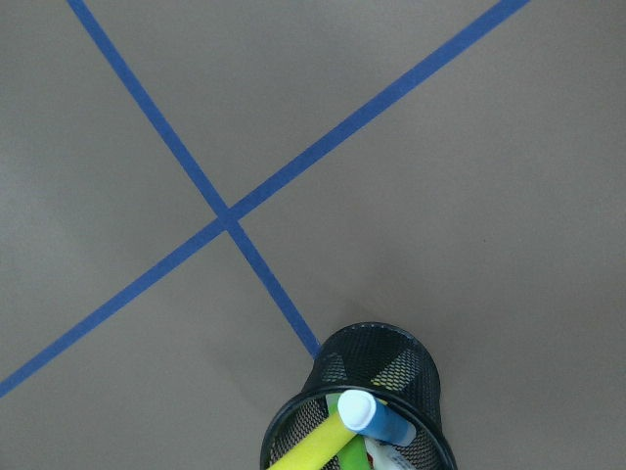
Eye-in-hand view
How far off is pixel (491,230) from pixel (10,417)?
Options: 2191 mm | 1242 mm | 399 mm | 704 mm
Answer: 399 mm
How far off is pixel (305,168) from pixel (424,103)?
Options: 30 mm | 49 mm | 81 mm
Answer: 81 mm
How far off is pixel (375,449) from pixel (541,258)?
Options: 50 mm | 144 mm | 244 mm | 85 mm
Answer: 144 mm
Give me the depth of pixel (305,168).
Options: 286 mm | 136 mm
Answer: 286 mm
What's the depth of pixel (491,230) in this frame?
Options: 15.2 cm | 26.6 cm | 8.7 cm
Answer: 26.6 cm
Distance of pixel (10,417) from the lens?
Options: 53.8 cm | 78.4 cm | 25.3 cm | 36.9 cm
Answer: 36.9 cm
